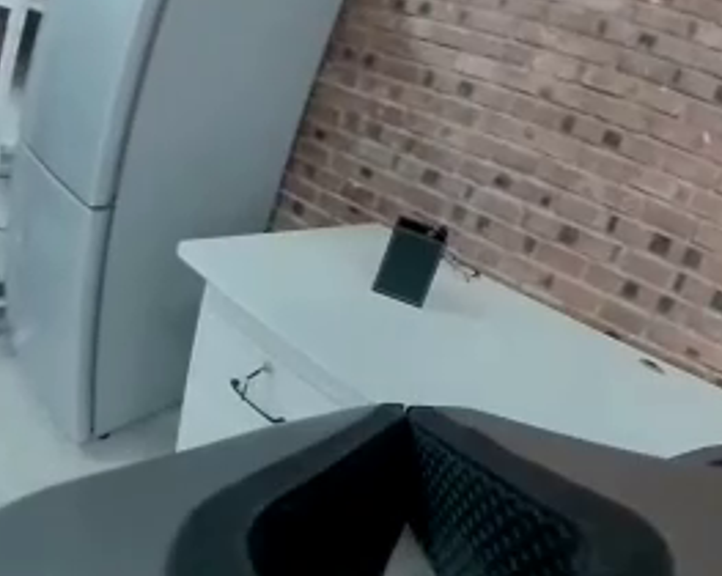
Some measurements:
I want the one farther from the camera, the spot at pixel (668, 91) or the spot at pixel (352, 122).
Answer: the spot at pixel (352, 122)
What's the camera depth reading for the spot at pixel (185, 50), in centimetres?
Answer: Close to 67.6 cm.
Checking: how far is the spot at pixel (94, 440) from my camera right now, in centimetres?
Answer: Maybe 102.1 cm.
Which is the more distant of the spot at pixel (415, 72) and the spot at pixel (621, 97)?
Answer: It would be the spot at pixel (415, 72).
